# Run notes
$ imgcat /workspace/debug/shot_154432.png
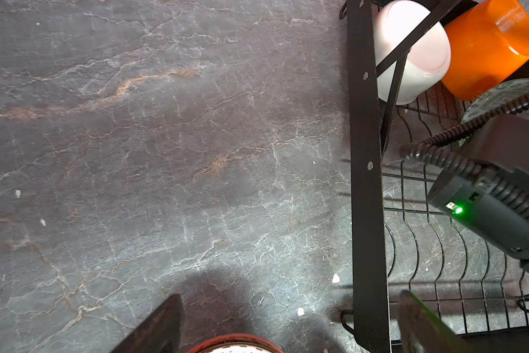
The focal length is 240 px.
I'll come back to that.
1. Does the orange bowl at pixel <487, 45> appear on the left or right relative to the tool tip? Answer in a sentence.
I'm going with right.
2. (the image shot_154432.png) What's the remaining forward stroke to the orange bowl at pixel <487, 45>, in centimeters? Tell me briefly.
26.1 cm or so.
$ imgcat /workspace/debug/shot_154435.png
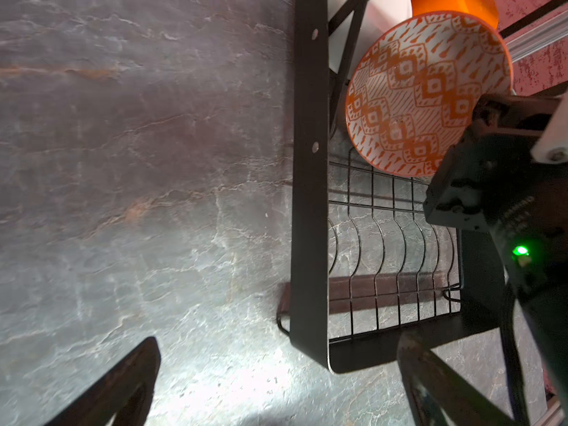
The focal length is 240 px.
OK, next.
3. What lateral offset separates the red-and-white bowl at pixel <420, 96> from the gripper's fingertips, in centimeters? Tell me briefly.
Approximately 13.9 cm right.
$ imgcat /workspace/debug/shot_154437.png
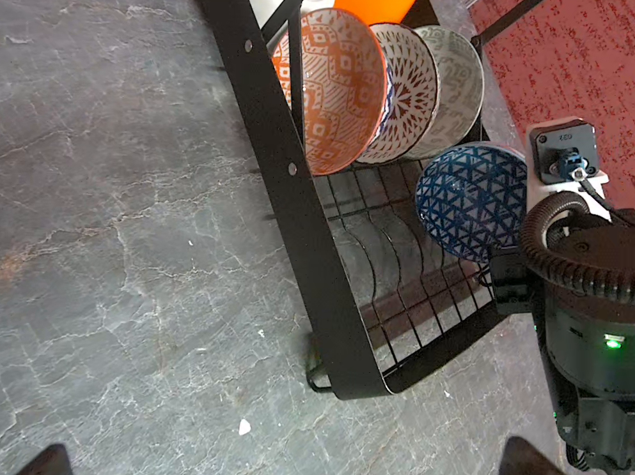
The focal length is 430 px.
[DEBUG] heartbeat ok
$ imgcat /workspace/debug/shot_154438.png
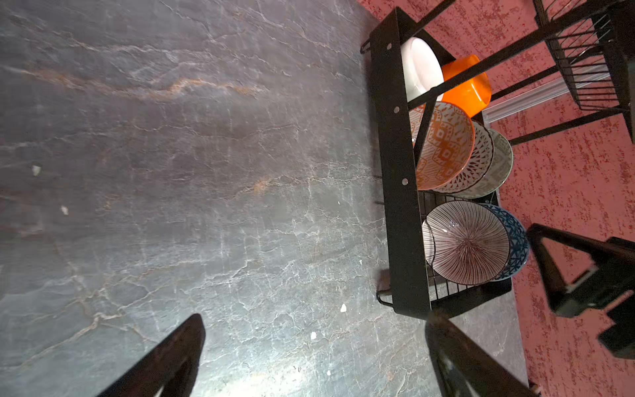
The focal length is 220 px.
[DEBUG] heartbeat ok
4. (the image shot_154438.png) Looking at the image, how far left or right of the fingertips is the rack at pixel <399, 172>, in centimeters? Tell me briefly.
Around 11.3 cm right.
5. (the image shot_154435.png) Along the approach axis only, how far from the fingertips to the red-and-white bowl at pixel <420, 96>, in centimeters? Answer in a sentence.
That'd be 18.9 cm.
